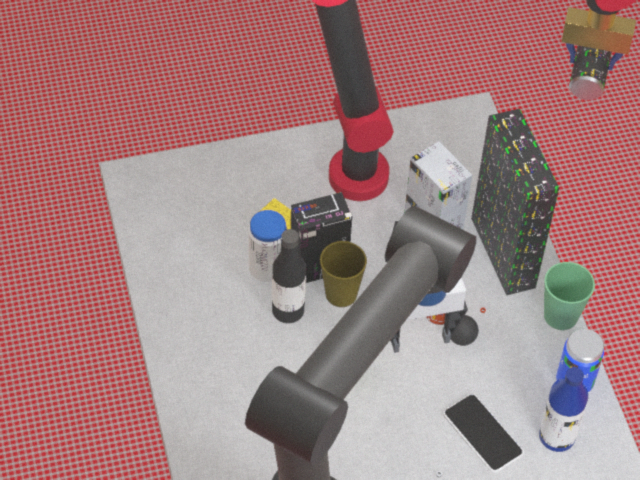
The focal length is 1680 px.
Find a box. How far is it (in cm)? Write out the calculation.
Position in the image: (439, 184)
Opposite edges: (408, 178), (469, 188)
Size in the image = sqrt((469 - 408)**2 + (188 - 178)**2) = 62 px
Actual size ~ 11.8 cm
Distance = focal length * actual size / size in the image = 1680 * 11.8 / 62 = 319.7 cm
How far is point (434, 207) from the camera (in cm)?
310.1
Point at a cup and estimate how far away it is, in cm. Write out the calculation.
Position in the image: (566, 294)
Opposite edges: (569, 262), (569, 328)
Size in the image = 328 - 262 = 66 px
Actual size ~ 12.2 cm
Distance = focal length * actual size / size in the image = 1680 * 12.2 / 66 = 310.5 cm
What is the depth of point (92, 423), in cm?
400.2
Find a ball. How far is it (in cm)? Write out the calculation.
Position in the image: (465, 332)
Opposite edges: (459, 345), (474, 320)
Size in the image = sqrt((474 - 459)**2 + (345 - 320)**2) = 29 px
Actual size ~ 5.2 cm
Distance = focal length * actual size / size in the image = 1680 * 5.2 / 29 = 301.2 cm
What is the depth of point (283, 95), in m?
4.622
